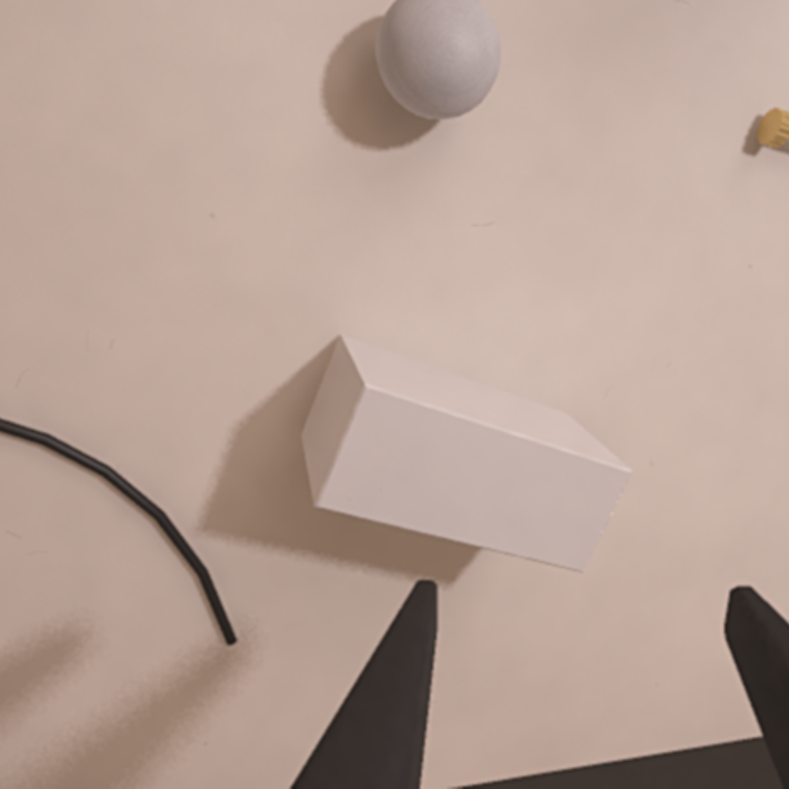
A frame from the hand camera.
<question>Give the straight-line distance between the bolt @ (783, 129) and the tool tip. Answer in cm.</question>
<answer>My estimate: 22.1 cm.</answer>
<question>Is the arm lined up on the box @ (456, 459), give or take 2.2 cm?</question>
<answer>No.</answer>
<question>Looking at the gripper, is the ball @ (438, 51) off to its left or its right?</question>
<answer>Hmm, left.</answer>
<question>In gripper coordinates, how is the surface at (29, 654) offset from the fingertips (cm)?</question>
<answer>19.4 cm left, 9.4 cm down and 9.1 cm forward, gripper frame.</answer>
